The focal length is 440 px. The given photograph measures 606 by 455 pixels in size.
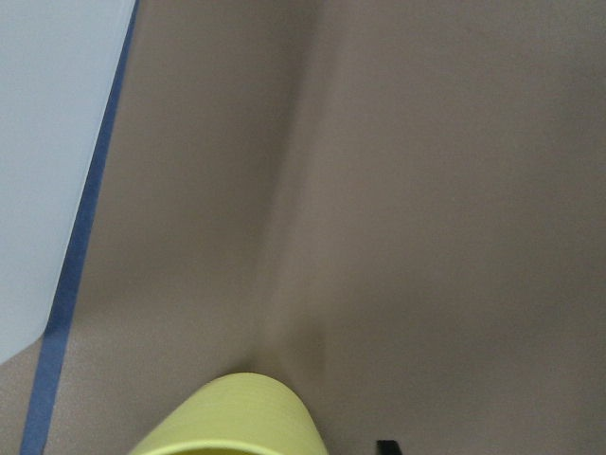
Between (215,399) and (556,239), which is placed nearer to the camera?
(215,399)

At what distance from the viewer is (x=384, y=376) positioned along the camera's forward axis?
184mm

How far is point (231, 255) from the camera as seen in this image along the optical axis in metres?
0.182

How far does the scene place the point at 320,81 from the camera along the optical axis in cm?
18.4

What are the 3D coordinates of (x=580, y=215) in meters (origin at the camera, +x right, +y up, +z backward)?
(0.118, 0.006, -0.188)

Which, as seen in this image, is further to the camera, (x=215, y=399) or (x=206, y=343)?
(x=206, y=343)

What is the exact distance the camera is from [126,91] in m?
0.181

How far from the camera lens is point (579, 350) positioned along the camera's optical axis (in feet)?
0.615

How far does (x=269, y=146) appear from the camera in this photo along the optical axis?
0.183 m

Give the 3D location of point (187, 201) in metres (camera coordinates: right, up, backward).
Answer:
(-0.048, 0.012, -0.181)

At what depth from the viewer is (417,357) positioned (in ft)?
0.607

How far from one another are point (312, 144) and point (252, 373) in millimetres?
97

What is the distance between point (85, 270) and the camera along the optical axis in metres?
0.180

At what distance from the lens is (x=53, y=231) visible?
16.9cm

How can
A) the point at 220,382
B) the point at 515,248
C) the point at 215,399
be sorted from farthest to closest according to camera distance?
the point at 515,248 > the point at 220,382 > the point at 215,399

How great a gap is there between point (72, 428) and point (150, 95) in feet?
0.461

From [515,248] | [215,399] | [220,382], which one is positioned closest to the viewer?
[215,399]

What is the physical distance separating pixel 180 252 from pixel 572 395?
0.177 metres

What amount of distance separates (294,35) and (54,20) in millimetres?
89

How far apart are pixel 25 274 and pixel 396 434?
0.158 metres

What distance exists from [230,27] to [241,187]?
66 mm

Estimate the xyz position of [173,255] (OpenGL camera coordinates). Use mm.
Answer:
(-53, -10, -181)
